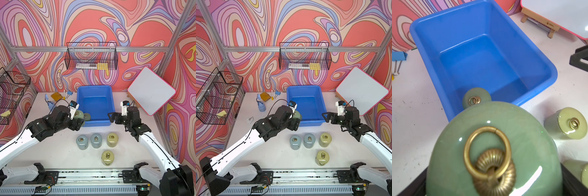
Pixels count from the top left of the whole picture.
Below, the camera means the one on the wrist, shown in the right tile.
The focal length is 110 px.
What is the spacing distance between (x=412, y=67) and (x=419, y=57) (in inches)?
1.88

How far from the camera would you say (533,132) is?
65 mm

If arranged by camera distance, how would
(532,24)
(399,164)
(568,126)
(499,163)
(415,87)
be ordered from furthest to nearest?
(532,24)
(415,87)
(399,164)
(568,126)
(499,163)

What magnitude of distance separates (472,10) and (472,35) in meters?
0.085

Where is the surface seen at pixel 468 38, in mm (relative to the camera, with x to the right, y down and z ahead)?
(-91, -243, 482)

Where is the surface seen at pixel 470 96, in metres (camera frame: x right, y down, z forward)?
(-0.052, -0.005, 0.298)

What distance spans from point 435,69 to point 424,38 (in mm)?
160

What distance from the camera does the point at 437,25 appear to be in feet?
1.275

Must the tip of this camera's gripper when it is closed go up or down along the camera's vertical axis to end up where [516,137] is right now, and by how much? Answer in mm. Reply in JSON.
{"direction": "up", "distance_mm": 27}

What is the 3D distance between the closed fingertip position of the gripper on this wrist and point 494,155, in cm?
4.3

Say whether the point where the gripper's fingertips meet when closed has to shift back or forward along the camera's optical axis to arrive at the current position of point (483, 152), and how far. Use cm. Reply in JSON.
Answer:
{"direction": "back", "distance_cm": 3.6}

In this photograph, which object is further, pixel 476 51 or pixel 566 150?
pixel 476 51

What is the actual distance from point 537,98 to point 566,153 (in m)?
0.184

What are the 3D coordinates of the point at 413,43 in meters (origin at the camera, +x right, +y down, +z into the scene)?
(-0.332, -0.225, 0.490)

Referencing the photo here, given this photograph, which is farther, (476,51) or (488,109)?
(476,51)

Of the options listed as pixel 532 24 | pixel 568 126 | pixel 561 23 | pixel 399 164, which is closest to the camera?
pixel 568 126

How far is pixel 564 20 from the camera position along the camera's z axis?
1.506 ft

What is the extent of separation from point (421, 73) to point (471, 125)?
0.457m

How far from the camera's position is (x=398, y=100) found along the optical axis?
0.391 metres

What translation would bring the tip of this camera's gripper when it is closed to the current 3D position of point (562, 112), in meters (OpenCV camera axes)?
(0.193, -0.012, 0.193)

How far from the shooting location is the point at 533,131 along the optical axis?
6.5 cm

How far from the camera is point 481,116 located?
69 mm

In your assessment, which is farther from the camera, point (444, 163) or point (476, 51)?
point (476, 51)

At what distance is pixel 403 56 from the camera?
44.4cm

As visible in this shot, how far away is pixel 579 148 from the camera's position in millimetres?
340

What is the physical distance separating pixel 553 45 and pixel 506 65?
9.91 inches

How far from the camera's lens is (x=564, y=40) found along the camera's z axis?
1.664 ft
